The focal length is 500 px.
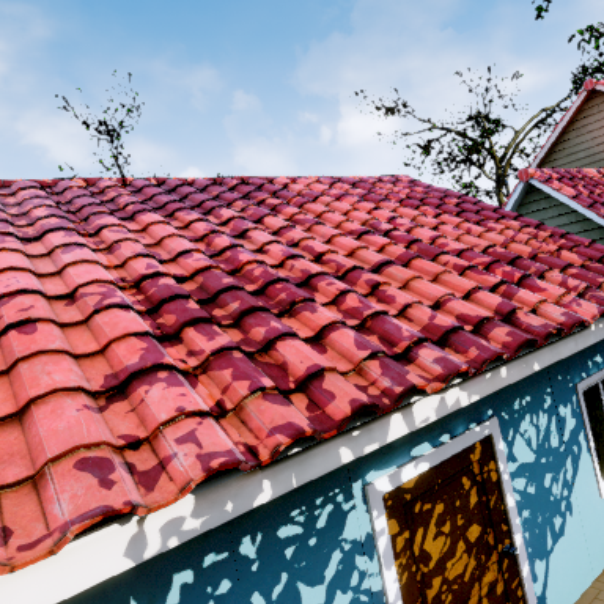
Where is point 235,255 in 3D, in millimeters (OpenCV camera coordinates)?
(-692, -537, 5685)

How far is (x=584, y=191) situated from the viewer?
10856 mm

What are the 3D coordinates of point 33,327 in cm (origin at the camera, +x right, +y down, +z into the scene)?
(-188, 15, 403)

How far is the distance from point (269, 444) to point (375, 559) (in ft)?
5.81

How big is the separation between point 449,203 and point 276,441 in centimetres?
741

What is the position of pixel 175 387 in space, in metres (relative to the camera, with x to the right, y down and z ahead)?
(-0.78, 0.53, 3.52)

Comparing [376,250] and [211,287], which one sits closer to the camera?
[211,287]

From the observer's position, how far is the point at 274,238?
6.26 m

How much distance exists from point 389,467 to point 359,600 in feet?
3.12

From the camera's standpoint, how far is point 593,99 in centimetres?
1423

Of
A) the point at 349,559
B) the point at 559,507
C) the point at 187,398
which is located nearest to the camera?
the point at 187,398

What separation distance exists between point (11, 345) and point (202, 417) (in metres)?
1.52

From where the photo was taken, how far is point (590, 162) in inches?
581

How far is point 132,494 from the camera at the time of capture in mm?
2794

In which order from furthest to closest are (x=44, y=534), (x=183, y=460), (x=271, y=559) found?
(x=271, y=559)
(x=183, y=460)
(x=44, y=534)

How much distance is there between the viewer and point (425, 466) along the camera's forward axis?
4546mm

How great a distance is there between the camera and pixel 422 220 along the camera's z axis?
311 inches

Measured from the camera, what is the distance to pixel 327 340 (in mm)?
4325

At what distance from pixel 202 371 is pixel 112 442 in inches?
34.3

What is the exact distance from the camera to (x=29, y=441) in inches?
123

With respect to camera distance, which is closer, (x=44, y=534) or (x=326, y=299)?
(x=44, y=534)

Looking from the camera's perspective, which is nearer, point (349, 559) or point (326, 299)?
point (349, 559)

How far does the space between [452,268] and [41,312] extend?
434cm
